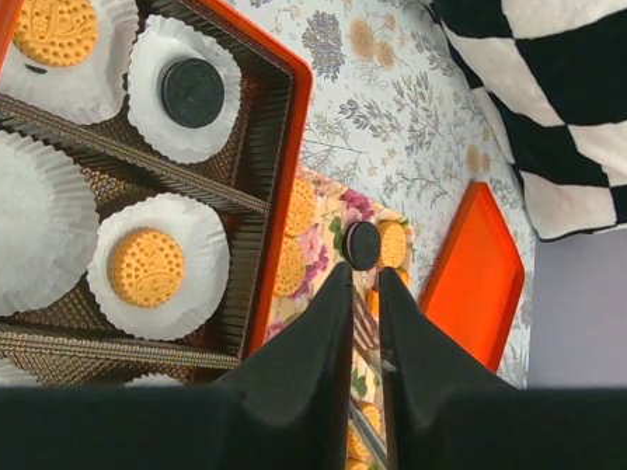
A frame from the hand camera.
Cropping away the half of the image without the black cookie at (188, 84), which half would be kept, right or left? left
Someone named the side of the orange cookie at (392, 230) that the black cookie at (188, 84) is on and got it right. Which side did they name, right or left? left
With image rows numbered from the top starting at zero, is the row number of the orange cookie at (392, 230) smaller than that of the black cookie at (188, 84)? no
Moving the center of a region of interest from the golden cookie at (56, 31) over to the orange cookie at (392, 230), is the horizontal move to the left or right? right
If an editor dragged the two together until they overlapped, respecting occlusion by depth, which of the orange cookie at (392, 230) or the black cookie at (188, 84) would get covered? the orange cookie
